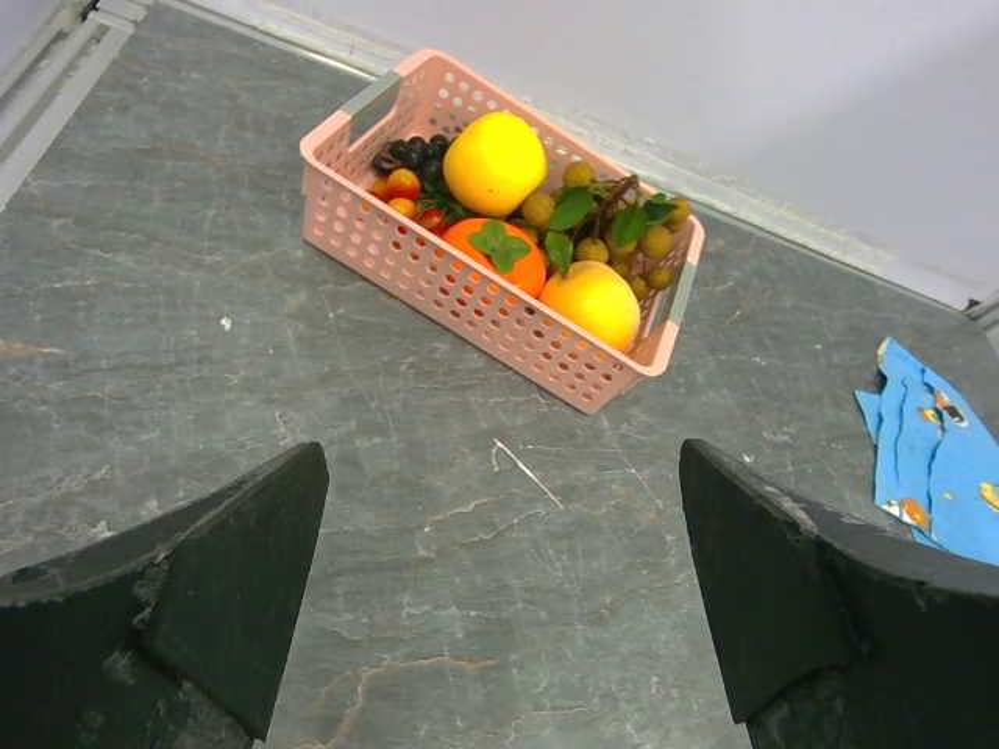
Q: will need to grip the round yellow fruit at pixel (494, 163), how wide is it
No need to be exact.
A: Looks like 8 cm.
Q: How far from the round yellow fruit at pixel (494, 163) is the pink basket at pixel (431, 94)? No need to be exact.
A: Roughly 14 cm in a straight line.
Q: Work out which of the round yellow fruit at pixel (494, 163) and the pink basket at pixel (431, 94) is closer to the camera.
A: The nearer one is the round yellow fruit.
